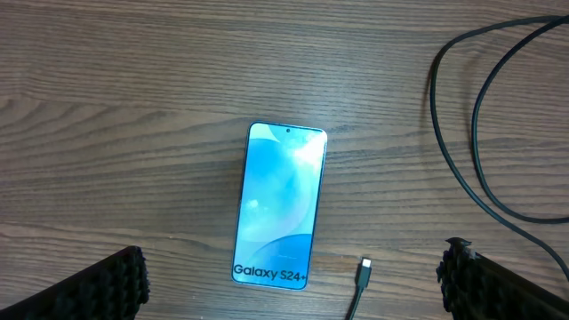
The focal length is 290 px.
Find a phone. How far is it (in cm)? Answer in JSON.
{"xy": [285, 150], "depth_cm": 27.4}
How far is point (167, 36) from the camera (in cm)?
27.6
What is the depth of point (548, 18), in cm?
27.9
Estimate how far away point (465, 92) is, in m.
0.282
